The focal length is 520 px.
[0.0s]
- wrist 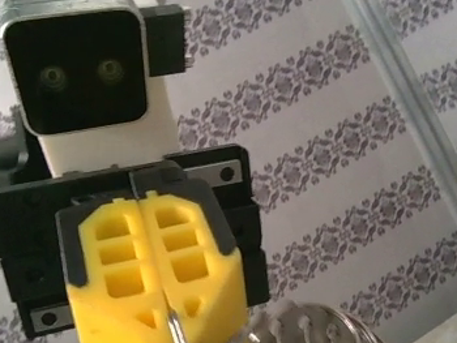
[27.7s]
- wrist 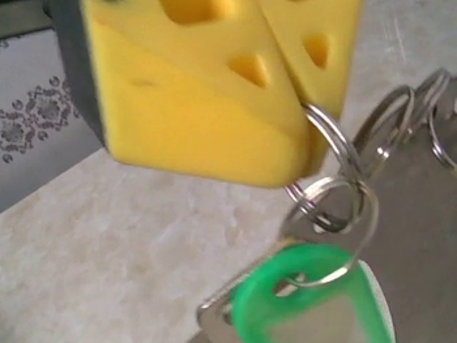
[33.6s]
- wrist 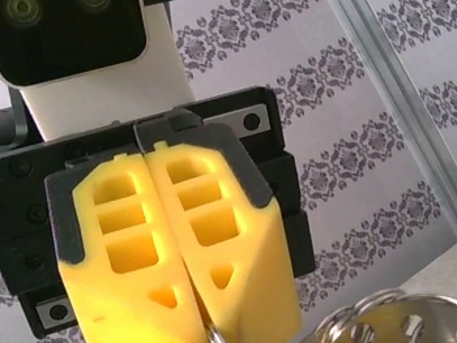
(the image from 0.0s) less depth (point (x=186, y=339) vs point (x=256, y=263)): Point (x=186, y=339)
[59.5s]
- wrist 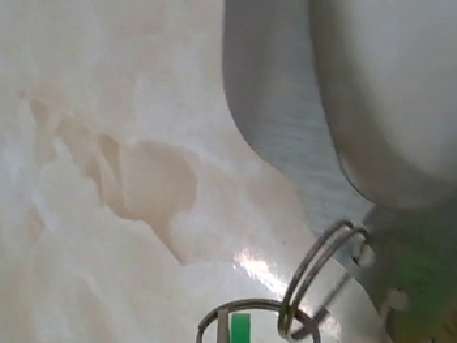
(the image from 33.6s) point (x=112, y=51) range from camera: 0.147 m
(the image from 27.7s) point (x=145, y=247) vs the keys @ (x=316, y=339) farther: Point (x=145, y=247)
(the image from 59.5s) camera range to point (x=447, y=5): 0.092 m
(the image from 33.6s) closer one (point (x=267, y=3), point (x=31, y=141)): Point (x=31, y=141)
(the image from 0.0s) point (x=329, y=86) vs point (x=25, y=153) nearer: Point (x=25, y=153)
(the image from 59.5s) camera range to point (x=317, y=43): 0.108 m
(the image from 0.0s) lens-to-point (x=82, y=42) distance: 0.162 m
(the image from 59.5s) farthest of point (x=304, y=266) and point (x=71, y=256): Point (x=71, y=256)
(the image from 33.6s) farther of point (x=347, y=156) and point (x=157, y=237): Point (x=347, y=156)
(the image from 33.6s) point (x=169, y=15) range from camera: 0.158 m
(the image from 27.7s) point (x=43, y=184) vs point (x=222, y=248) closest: Point (x=222, y=248)
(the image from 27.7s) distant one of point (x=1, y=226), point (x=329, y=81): Point (x=1, y=226)
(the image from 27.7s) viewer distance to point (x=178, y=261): 0.501 m
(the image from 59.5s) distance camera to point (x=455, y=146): 0.092 m
